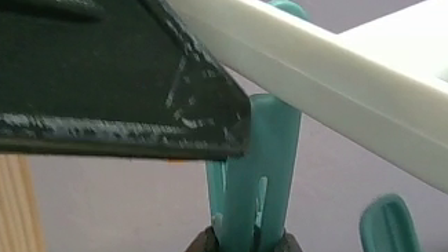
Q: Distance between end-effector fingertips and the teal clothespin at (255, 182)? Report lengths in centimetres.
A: About 3.6 cm.
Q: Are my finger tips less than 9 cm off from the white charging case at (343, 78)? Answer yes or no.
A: Not in frame.
